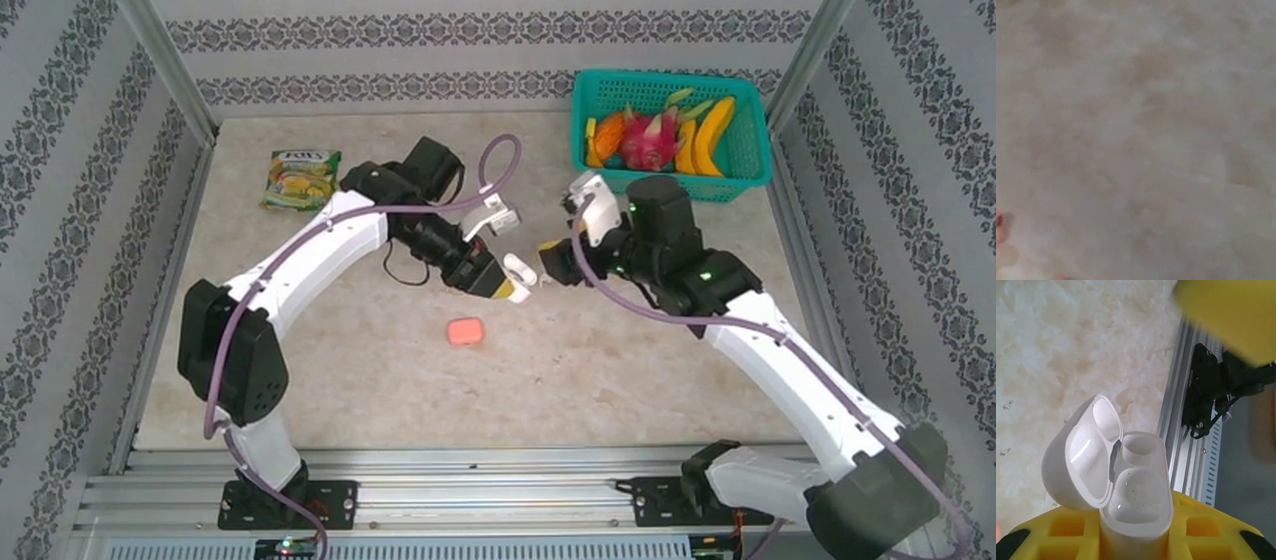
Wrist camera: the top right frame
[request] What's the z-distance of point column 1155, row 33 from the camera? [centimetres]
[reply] 50.9
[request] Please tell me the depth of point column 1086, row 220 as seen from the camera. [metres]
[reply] 0.387
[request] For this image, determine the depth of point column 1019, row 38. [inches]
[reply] 19.4
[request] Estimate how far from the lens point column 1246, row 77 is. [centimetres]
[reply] 48.3
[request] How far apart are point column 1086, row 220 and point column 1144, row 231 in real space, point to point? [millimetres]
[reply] 42
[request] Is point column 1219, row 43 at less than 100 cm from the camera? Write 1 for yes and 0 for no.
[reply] 1
